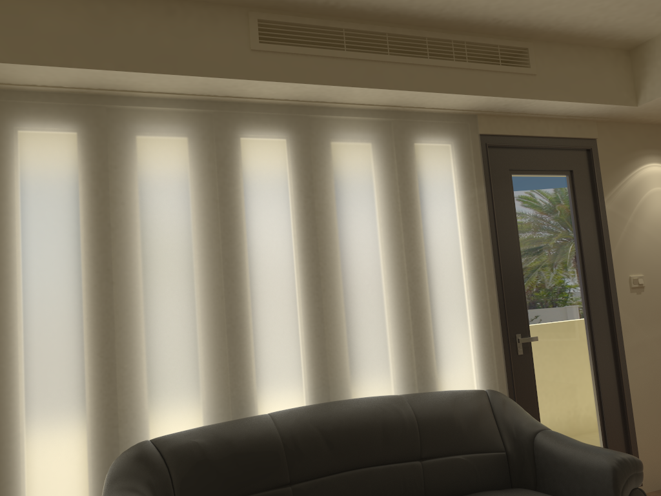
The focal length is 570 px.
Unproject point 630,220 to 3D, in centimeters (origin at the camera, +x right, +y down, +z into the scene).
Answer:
(217, -20, 414)

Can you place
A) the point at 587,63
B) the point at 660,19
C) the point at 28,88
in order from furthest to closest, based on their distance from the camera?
the point at 587,63 > the point at 660,19 > the point at 28,88

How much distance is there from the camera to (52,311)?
2741 mm

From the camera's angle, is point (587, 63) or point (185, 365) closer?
point (185, 365)

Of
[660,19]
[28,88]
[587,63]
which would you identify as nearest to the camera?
[28,88]

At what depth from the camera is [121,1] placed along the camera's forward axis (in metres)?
2.77

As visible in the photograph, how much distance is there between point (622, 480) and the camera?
8.23 ft

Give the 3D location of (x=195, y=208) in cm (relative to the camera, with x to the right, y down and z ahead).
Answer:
(-72, -21, 304)

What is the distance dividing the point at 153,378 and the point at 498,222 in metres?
2.33

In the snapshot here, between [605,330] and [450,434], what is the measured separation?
1.69 meters

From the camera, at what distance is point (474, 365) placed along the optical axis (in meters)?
3.51

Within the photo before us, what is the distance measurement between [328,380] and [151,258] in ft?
3.82

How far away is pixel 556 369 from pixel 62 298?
3045mm

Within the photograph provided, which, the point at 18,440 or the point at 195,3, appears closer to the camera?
the point at 18,440

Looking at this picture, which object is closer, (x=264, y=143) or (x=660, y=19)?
(x=264, y=143)

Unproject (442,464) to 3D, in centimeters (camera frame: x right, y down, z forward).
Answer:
(56, 108, 286)

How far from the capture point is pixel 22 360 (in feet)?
8.76

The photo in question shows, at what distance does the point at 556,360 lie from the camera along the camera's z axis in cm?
382

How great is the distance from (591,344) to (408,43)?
92.7 inches

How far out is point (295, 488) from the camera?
2599 mm

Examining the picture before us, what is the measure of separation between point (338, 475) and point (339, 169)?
1.67m

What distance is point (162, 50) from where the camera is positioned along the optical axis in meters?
2.81

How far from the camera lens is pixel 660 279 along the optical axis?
417cm
